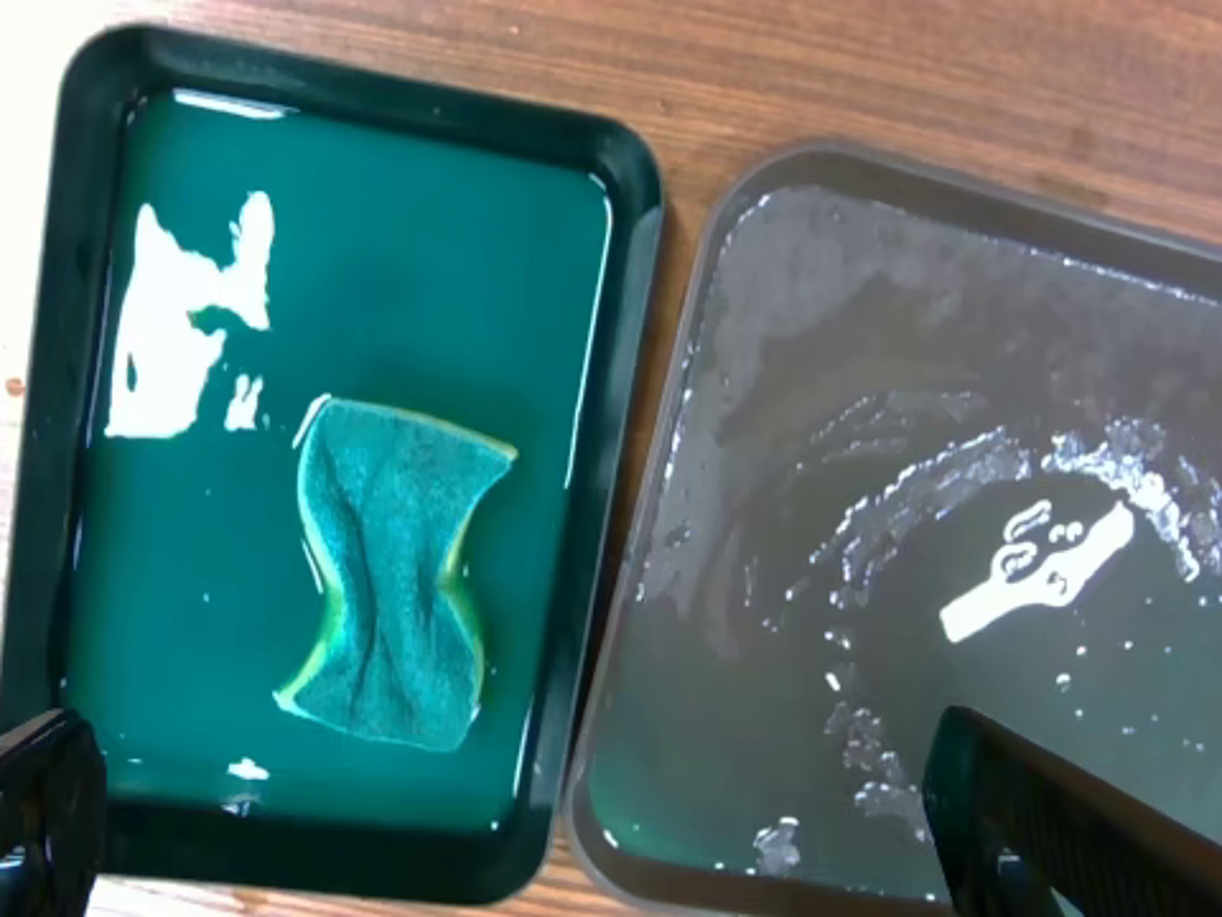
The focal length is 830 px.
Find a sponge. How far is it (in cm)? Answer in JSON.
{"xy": [398, 469], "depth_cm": 27.1}
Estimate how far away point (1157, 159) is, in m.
0.323
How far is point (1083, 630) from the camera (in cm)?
34.2
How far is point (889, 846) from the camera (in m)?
0.344
